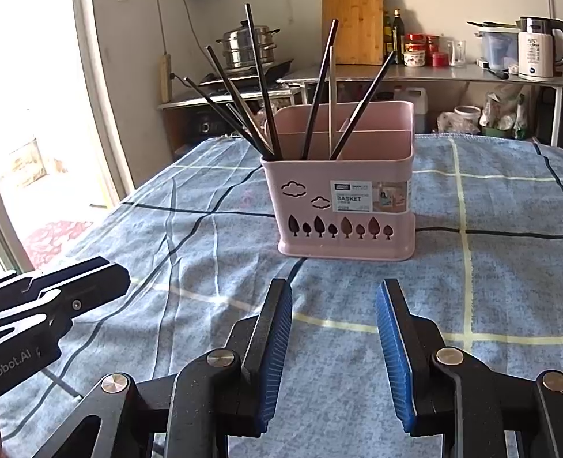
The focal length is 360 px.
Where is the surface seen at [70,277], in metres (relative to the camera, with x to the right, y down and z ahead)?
(-0.121, 0.029, 0.175)

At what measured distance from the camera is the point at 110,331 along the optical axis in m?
0.318

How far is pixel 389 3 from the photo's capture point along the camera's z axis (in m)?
1.361

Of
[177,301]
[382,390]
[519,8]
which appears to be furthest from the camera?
[519,8]

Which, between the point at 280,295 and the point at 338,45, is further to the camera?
the point at 338,45

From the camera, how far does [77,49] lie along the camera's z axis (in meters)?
1.201

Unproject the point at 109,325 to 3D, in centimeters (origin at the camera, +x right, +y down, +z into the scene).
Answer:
(-17.8, 10.0, 32.5)

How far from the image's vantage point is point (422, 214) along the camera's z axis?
39.9 cm

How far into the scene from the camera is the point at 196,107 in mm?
1663

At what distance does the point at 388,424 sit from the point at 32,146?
14.563 ft

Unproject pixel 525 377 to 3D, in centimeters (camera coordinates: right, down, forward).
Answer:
(17.0, 11.3, 19.5)

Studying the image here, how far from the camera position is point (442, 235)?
14.10 inches

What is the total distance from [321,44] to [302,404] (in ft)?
5.571

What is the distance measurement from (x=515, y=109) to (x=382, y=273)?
1.444 meters

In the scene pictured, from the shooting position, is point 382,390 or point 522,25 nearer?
point 382,390

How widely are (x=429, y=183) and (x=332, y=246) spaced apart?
0.195m

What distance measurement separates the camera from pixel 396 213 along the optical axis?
1.057ft

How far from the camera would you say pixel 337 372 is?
248 millimetres

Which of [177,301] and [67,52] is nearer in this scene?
[177,301]

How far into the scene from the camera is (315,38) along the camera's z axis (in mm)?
1597

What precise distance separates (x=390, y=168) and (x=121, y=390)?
0.278 m

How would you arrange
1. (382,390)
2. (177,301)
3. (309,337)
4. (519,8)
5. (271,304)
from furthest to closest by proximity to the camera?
(519,8), (177,301), (309,337), (382,390), (271,304)
